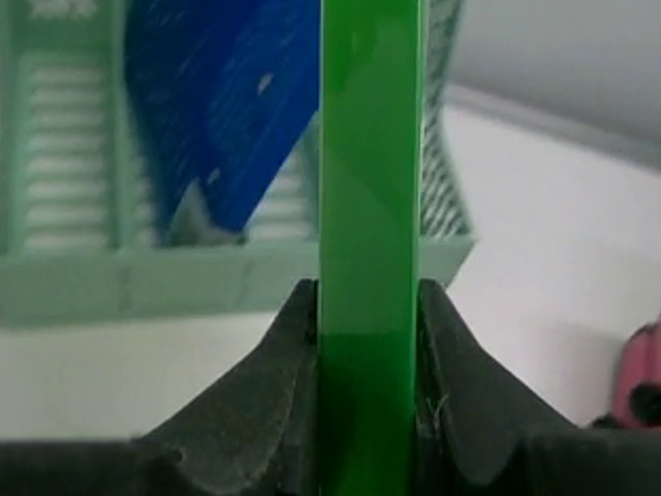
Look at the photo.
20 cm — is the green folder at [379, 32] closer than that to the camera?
Yes.
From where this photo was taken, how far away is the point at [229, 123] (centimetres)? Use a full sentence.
The camera sees the point at [229, 123] at a depth of 51.7 cm.
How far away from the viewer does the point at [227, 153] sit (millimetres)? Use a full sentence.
The range from the camera to the point at [227, 153] is 518 mm.
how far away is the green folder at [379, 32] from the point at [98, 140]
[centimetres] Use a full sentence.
The estimated distance from the green folder at [379, 32] to the point at [98, 140] is 61.1 cm.
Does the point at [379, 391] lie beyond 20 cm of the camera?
No.
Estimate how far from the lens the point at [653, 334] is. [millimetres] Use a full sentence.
The range from the camera to the point at [653, 334] is 603 mm.
